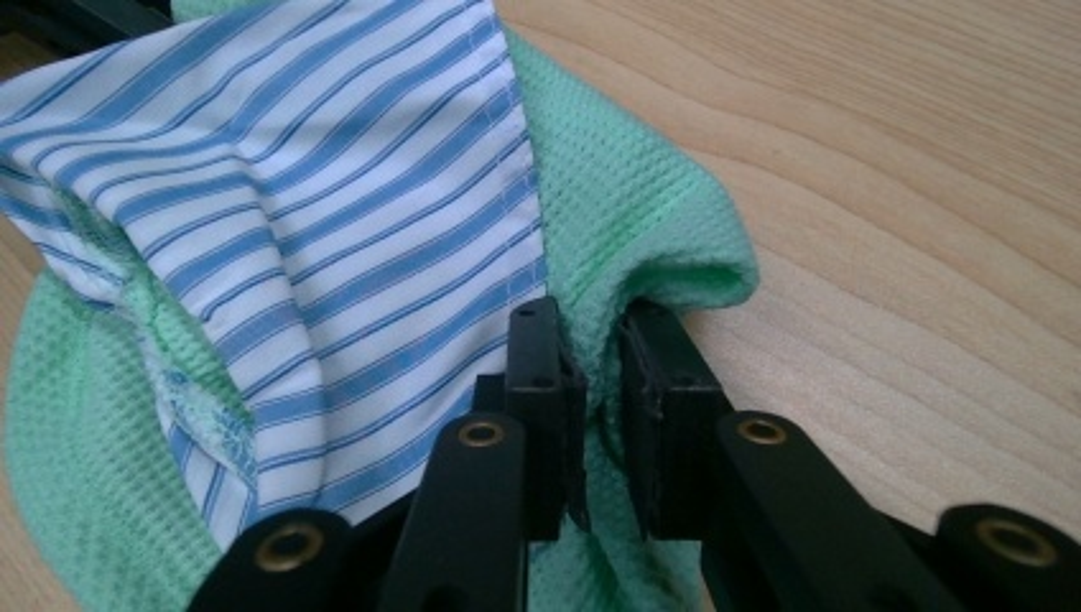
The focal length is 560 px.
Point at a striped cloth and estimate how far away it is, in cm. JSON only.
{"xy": [271, 159], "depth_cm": 11.0}
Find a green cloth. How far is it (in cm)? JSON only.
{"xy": [643, 228], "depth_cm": 9.4}
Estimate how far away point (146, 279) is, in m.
0.099
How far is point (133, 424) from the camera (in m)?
0.092
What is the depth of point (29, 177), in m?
0.098
